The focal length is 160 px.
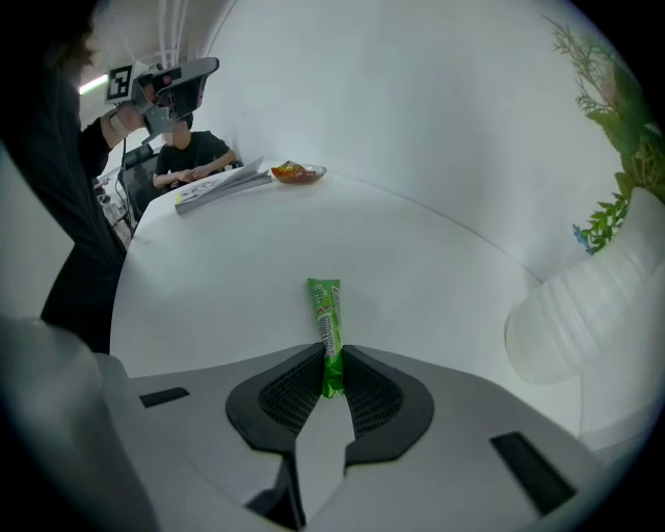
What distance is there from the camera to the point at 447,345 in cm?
12.9

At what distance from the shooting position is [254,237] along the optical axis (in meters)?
0.231

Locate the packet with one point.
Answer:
(325, 311)

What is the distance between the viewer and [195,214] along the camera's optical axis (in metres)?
0.287

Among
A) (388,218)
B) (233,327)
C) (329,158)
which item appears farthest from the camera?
(329,158)

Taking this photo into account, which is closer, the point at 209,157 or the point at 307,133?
the point at 307,133

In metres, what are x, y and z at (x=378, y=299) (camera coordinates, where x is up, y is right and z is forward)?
(-0.037, 0.049, 0.166)

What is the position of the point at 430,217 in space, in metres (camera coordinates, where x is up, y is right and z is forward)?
(0.107, 0.213, 0.307)

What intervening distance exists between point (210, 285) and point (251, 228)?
0.122 meters

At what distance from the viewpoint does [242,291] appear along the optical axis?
163mm

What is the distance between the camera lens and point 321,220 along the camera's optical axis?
0.269 meters

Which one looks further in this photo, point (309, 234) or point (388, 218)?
point (388, 218)

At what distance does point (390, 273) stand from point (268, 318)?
150 mm

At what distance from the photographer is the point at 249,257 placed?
20.1 cm

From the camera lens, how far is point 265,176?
1.283ft

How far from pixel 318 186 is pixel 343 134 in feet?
0.657

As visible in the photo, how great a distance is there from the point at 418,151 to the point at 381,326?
0.382 meters

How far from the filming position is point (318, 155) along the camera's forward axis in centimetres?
50.4

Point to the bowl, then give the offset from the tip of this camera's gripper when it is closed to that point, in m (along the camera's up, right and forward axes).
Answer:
[297, 173], offset (0.294, -0.088, 0.259)

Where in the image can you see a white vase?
[582,311]
